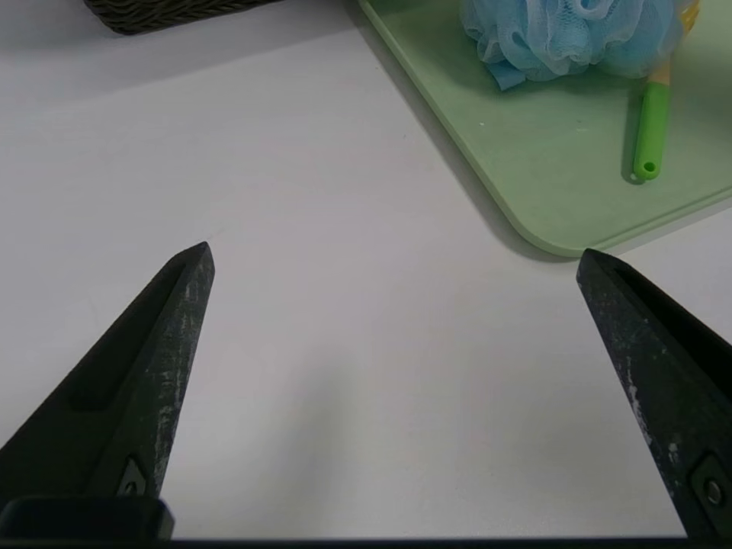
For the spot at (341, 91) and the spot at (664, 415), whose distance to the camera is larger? the spot at (341, 91)
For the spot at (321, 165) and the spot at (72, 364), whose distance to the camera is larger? the spot at (321, 165)
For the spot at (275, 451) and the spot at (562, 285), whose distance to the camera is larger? the spot at (562, 285)
